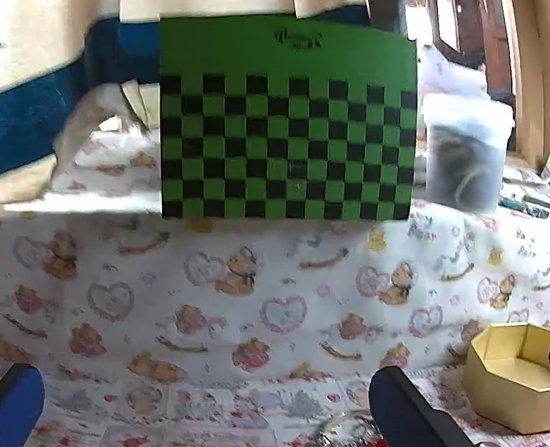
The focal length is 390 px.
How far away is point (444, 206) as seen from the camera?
33.9 cm

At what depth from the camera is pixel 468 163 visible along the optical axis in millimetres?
317

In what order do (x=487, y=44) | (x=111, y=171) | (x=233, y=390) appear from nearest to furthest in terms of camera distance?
(x=233, y=390) < (x=111, y=171) < (x=487, y=44)

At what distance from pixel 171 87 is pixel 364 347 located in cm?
25.2

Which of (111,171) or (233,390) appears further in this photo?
(111,171)

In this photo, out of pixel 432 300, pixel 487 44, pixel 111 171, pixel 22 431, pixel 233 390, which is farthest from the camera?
pixel 487 44

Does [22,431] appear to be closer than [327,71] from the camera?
Yes

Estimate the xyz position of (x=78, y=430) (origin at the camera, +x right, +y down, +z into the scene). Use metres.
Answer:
(-0.128, 0.140, 0.207)

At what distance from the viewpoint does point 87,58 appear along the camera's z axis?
21.9cm

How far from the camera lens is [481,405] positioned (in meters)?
0.257

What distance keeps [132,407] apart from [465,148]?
13.79 inches

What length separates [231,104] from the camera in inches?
8.94

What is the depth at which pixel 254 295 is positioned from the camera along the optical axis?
283 mm

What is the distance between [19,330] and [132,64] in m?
0.244

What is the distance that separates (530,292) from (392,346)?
175 millimetres

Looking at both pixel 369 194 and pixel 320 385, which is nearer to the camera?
pixel 369 194

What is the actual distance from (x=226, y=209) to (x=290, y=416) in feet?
0.510

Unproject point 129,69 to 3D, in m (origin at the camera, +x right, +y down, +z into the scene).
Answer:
(-0.115, -0.130, 0.284)

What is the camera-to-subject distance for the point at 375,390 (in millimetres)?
104

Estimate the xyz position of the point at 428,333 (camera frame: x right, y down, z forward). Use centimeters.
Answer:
(14.3, 9.6, 32.2)

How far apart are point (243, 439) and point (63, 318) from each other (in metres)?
0.165

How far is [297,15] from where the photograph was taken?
0.365 meters

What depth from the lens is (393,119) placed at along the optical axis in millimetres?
248
